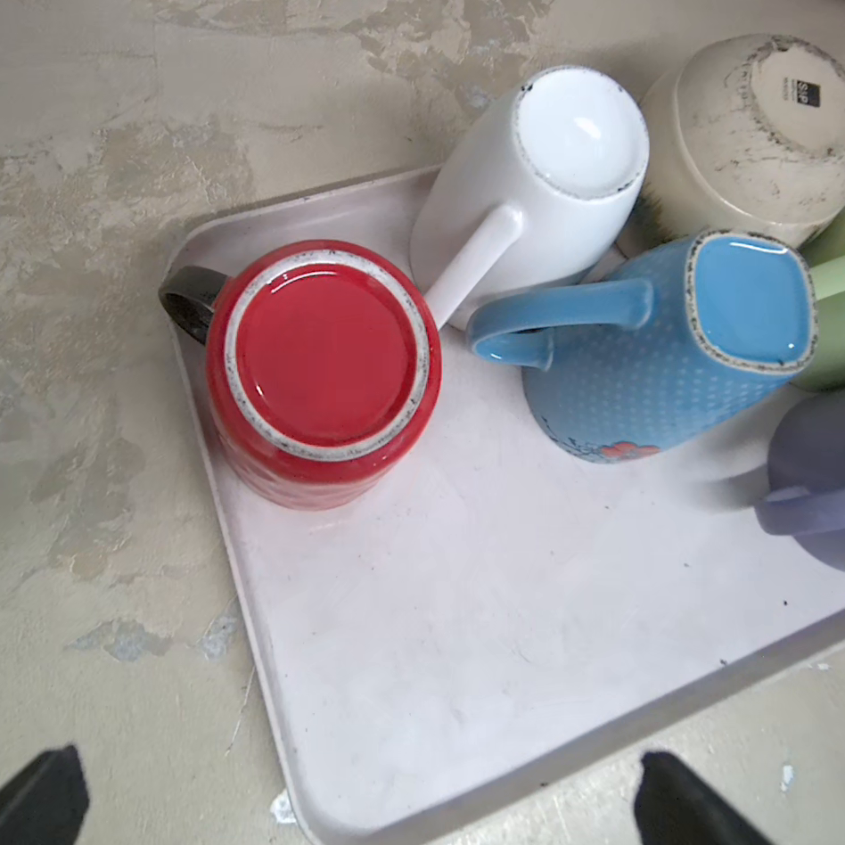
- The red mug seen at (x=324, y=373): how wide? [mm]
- Approx. 79 mm.
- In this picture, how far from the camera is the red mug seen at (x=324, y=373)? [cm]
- Approx. 19.0 cm.
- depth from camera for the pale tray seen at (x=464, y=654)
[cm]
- Approx. 26.4 cm.
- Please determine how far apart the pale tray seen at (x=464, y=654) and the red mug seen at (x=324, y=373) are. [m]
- Approx. 0.148 m.
